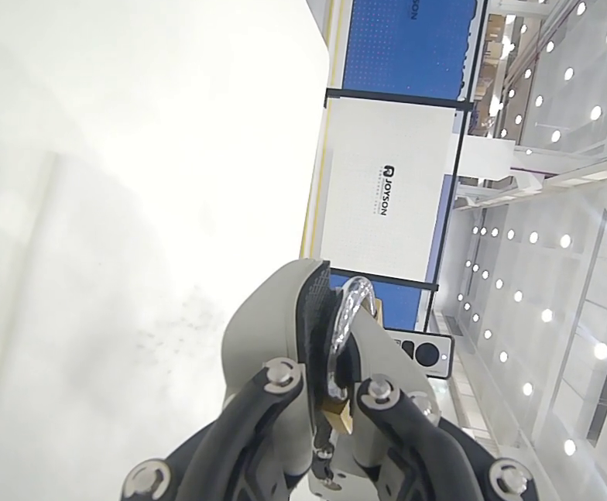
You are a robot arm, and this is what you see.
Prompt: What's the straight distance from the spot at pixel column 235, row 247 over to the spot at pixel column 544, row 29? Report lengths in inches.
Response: Close to 281.0 in.

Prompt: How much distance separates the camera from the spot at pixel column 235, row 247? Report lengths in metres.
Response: Roughly 0.386 m from the viewpoint.

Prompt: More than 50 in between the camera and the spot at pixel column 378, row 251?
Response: Yes

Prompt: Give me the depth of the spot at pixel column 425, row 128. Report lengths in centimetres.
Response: Somewhere near 288.7 cm.

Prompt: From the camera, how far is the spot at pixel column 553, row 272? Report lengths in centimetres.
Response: Depth: 521.4 cm.

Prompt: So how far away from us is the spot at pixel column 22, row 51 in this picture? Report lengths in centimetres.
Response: Roughly 16.1 cm.

